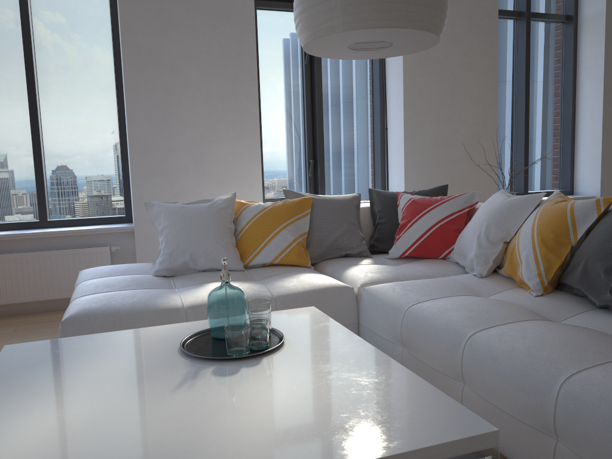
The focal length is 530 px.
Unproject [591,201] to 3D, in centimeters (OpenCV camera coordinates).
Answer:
(118, -12, 220)

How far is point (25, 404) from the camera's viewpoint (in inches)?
50.7

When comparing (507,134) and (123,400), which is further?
(507,134)

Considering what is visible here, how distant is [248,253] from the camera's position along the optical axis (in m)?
3.04

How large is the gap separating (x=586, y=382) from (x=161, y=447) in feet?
3.54

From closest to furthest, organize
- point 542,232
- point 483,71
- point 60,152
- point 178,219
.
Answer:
1. point 542,232
2. point 178,219
3. point 60,152
4. point 483,71

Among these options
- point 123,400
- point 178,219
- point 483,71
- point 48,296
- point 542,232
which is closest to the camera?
point 123,400

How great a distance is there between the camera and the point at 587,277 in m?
2.04

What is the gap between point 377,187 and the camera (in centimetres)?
508

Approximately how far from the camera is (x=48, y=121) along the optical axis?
412 cm

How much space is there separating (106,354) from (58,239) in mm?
2637

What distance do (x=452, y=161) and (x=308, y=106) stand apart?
141 centimetres

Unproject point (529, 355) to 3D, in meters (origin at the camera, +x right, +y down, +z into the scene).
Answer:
(0.67, 0.38, 1.59)

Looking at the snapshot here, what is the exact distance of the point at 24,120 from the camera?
4064 mm

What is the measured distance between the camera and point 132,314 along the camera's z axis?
2.26m

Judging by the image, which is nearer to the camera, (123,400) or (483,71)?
(123,400)

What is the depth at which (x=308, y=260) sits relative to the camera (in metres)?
3.05

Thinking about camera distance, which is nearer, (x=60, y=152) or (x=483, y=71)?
(x=60, y=152)

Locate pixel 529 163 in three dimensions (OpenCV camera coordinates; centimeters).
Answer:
(241, -71, 572)

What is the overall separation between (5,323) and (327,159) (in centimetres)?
291

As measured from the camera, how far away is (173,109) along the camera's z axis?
3.98m

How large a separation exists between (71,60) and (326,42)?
292 centimetres

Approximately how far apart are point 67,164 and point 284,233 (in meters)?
2.17
